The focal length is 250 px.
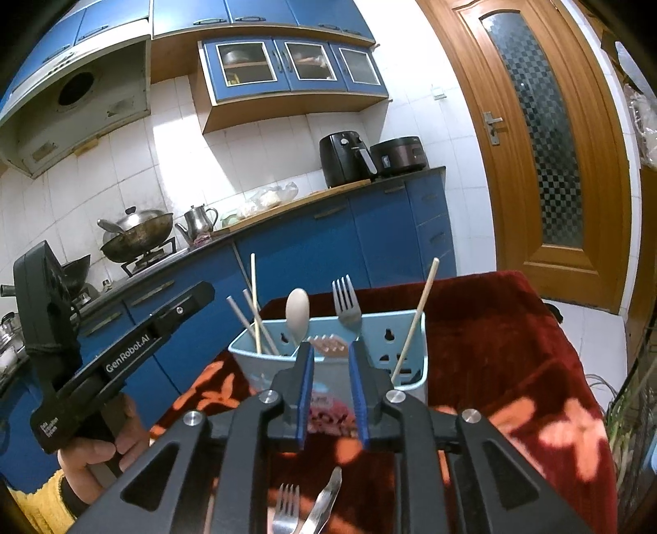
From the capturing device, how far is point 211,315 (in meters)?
0.70

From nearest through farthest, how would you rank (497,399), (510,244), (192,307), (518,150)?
(192,307) < (497,399) < (518,150) < (510,244)

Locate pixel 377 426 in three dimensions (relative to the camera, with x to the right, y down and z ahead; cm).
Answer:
(1.6, 4.5, 7.1)

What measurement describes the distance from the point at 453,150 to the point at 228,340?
4.747 ft

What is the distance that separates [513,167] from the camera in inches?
36.03

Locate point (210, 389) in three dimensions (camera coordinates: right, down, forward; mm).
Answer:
(-202, 177, 369)

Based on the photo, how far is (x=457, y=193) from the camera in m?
1.28

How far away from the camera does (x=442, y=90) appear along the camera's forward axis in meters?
0.98

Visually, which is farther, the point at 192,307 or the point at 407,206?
the point at 407,206

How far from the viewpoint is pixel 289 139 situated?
124.4cm

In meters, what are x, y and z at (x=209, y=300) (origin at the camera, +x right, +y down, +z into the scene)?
(-0.096, 0.012, 0.186)

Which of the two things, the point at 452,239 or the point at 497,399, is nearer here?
the point at 497,399

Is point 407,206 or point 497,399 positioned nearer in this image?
point 497,399

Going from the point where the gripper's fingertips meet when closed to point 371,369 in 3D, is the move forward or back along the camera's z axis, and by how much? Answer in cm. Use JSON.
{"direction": "back", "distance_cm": 3.3}

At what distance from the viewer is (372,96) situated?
1.18 meters

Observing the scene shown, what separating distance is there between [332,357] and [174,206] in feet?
3.78

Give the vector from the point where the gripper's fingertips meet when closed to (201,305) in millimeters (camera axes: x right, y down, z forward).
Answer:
(-99, -21, 46)

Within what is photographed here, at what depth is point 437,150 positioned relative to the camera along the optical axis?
1235 millimetres

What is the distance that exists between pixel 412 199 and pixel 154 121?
136.8 cm

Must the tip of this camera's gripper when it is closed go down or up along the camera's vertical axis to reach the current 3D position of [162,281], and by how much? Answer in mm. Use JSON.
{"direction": "up", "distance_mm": 47}

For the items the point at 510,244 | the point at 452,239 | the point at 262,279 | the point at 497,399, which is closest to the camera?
the point at 497,399

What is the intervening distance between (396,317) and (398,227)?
3.203 feet

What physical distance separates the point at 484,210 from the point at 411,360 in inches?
52.74

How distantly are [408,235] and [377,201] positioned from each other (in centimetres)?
26.2

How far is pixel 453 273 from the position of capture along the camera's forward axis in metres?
1.50

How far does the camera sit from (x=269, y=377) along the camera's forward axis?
0.23m

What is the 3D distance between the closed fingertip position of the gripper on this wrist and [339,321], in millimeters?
115
